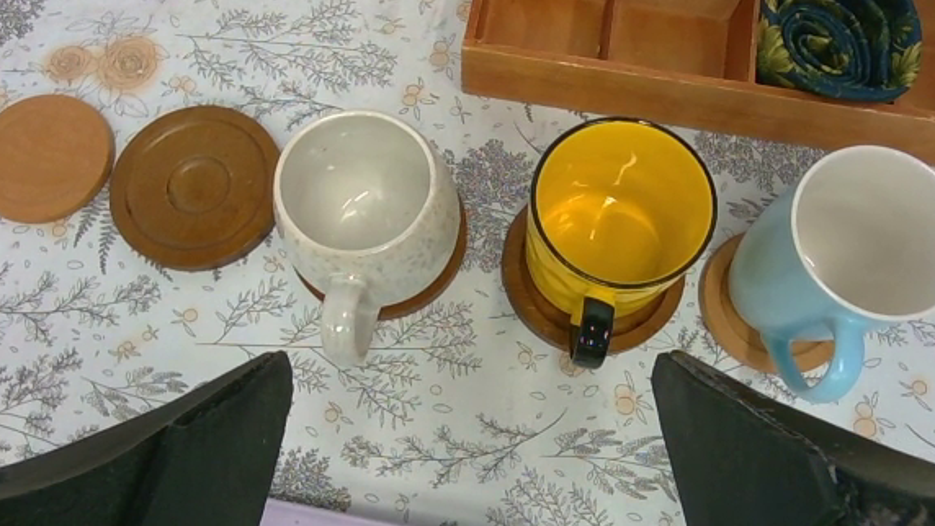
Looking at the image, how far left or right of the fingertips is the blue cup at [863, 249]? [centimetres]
20.9cm right

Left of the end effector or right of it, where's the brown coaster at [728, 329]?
right

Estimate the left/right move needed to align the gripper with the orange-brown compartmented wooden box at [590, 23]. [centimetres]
7.8cm right

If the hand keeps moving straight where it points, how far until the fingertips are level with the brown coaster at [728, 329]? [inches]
5.5in

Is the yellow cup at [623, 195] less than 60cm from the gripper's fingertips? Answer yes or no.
yes

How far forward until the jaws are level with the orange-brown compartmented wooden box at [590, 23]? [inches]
13.3in

